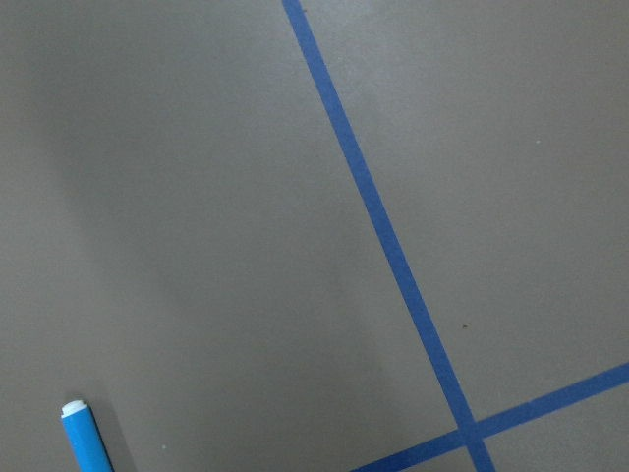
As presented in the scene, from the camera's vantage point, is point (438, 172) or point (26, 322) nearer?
point (438, 172)

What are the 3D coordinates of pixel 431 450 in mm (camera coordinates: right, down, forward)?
(68, 125, 261)

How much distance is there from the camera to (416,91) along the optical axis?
0.902 feet

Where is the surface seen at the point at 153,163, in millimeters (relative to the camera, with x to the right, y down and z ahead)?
(-103, -45, 289)

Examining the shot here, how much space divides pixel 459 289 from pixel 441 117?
0.338 feet

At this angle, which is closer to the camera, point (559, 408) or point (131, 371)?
point (559, 408)

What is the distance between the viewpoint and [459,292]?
10.43 inches

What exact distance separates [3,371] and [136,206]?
0.136 m

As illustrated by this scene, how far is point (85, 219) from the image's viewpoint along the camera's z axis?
11.49 inches

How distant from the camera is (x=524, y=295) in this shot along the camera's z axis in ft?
0.857

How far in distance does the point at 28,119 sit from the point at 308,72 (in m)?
0.188

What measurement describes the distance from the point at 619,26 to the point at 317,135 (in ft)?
0.617

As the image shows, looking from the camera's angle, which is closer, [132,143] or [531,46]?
[531,46]

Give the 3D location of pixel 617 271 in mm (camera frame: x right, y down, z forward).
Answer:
(172, 21, 257)

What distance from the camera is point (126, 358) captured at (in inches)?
11.13

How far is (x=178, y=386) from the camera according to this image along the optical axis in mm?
278

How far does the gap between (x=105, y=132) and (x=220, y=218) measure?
96 millimetres

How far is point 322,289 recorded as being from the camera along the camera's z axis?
0.897ft

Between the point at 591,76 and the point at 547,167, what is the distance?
0.196ft

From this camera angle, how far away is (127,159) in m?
0.291

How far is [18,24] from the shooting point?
30.6 cm
